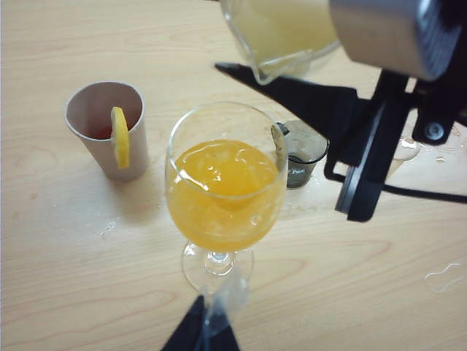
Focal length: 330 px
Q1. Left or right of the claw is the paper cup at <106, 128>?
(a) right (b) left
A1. b

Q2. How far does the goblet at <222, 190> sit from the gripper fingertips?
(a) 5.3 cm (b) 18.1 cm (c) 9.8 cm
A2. c

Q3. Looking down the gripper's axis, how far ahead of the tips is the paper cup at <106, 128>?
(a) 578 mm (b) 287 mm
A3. b

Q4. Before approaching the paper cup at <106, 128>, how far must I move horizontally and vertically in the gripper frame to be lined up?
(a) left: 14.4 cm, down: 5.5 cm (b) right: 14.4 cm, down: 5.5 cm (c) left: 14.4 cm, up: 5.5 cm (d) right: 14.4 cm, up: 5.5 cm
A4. a

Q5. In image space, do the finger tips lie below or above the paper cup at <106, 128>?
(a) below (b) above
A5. a

